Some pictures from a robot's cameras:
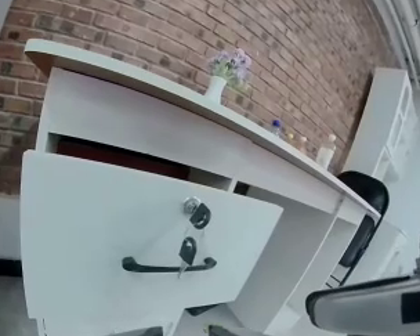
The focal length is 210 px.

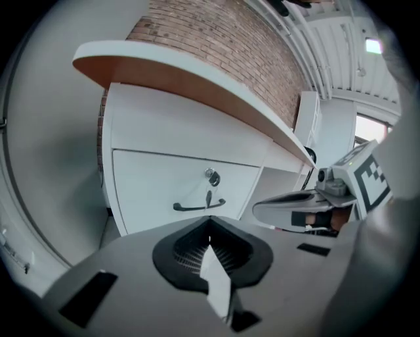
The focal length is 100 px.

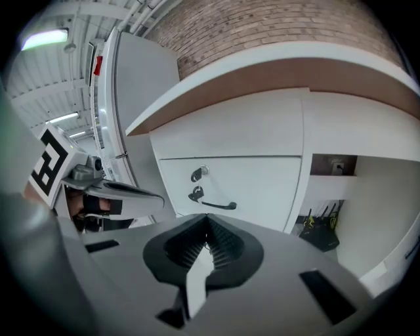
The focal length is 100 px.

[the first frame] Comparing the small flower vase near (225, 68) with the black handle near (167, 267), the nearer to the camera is the black handle.
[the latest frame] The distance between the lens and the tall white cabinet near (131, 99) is 377 mm.
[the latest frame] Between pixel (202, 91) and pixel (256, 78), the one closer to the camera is pixel (256, 78).
